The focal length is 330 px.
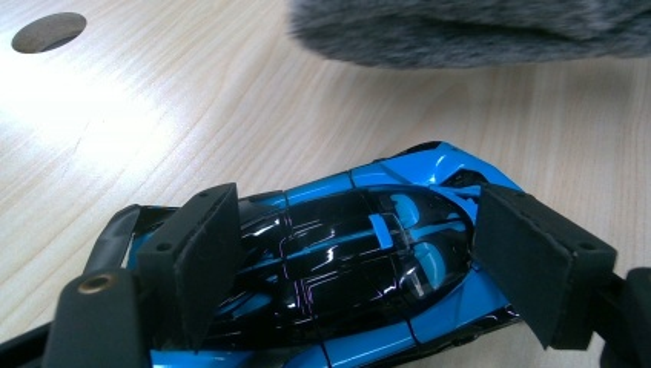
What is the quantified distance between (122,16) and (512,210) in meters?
0.280

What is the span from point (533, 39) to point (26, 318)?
21.3 centimetres

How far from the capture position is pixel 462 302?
0.316 feet

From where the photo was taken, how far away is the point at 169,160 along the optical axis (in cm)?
16.3

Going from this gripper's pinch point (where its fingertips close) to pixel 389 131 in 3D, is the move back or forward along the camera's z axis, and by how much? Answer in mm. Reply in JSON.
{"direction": "forward", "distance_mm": 50}

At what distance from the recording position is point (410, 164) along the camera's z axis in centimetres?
12.2

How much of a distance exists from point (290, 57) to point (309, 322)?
0.158 m

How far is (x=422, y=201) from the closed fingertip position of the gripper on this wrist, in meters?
0.024

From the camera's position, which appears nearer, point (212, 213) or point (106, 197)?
point (212, 213)

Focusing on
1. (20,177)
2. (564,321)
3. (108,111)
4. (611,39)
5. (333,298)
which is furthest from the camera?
(108,111)

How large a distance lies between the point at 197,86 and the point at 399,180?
0.134 meters

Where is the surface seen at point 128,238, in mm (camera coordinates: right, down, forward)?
(-56, 16, 95)

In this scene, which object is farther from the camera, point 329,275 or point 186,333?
point 329,275

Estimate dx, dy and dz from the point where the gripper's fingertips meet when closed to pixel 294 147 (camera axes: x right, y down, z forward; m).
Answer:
(-0.025, -0.025, 0.048)

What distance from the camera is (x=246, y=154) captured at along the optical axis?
16.1cm

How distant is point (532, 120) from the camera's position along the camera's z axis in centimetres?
16.1

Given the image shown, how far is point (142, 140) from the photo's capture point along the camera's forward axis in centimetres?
17.1

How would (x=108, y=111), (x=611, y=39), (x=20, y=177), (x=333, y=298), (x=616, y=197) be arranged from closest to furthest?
(x=333, y=298) → (x=611, y=39) → (x=616, y=197) → (x=20, y=177) → (x=108, y=111)

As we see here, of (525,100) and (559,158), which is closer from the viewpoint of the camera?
(559,158)

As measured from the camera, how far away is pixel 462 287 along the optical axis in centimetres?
9.9

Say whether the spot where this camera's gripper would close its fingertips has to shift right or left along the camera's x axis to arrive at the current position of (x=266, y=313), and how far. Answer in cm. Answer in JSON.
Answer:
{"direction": "left", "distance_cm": 2.6}

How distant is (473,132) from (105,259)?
15.5 cm

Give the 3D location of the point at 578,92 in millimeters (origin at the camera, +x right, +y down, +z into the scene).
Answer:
(129, -47, 169)

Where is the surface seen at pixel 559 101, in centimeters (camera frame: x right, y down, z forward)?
(11.8, -4.2, 16.7)

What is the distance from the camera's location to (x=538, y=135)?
15.6 cm

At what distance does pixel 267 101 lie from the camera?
0.591 feet

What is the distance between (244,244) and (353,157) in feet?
0.257
